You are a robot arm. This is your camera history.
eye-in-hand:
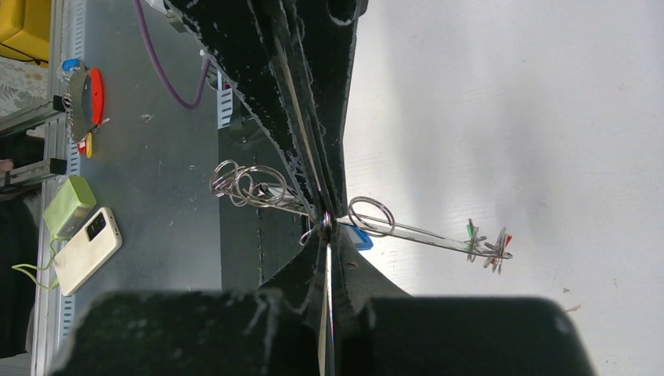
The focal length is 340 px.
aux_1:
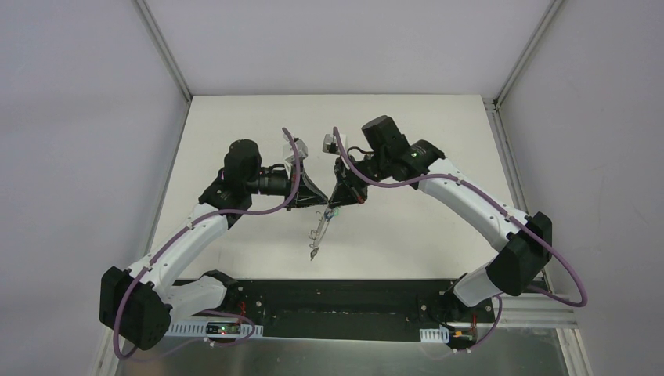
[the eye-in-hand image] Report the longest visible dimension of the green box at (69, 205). 0.110m
